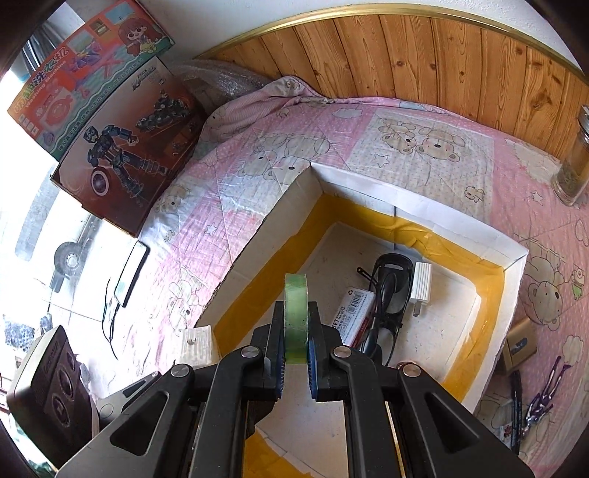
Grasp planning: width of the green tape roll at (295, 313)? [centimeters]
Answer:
1.0 centimeters.
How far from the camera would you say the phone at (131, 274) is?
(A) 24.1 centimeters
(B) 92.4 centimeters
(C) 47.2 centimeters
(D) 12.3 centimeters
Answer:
C
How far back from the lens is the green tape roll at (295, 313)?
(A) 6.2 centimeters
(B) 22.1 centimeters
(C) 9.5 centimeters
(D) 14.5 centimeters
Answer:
C
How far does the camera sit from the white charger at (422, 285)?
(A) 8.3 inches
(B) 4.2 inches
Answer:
A
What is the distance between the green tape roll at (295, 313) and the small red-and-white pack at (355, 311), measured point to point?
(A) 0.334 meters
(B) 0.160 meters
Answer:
B
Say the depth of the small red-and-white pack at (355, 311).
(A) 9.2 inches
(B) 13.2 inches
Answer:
A
